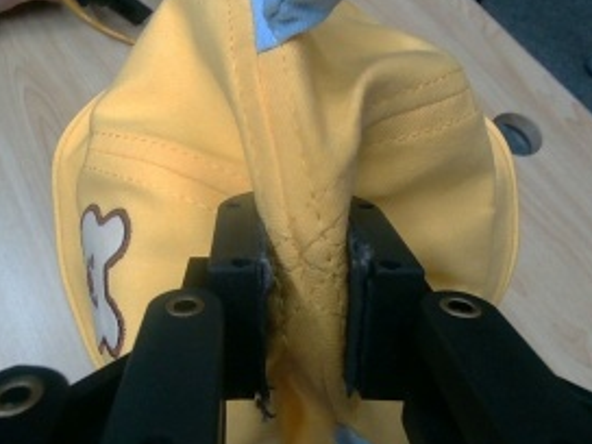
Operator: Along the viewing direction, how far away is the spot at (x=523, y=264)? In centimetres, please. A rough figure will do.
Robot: Roughly 42 cm from the viewpoint.
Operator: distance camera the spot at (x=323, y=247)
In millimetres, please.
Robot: Somewhere near 91 mm.
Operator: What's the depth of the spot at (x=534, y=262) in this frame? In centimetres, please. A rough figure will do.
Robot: Around 43 cm.
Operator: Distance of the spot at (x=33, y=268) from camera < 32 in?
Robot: Yes
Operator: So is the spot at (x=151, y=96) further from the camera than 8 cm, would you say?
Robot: Yes
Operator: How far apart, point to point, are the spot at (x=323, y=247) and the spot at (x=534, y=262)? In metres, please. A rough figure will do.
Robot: Roughly 0.39 m in a straight line.
